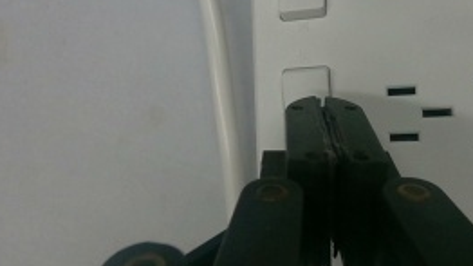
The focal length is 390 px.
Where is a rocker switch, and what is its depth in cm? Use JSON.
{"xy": [307, 82], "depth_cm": 11.6}
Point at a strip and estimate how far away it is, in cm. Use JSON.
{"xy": [446, 26], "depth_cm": 10.7}
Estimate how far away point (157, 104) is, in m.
0.16
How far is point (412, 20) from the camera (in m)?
0.11
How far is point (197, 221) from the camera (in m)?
0.15
